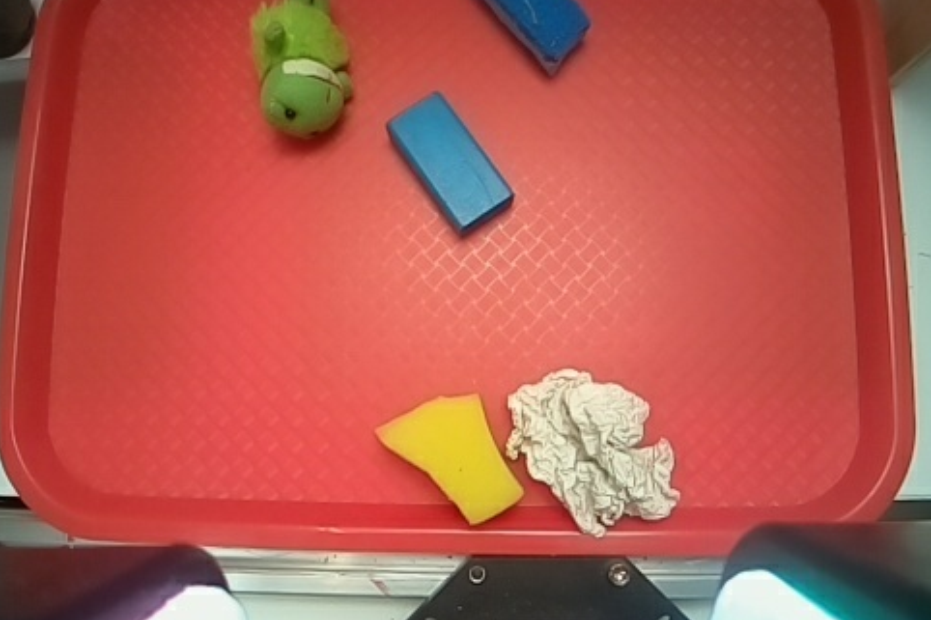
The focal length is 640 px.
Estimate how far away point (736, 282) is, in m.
0.290
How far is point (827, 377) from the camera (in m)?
0.285
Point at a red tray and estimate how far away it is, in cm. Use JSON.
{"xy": [445, 520], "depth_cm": 27.5}
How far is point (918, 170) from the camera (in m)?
0.294
